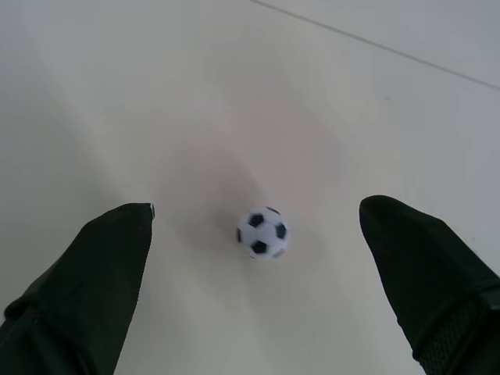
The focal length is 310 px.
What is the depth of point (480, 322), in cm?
5.7
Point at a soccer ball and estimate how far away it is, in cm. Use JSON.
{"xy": [263, 233], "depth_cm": 12.1}
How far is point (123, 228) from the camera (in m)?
0.079
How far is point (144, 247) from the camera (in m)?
0.093
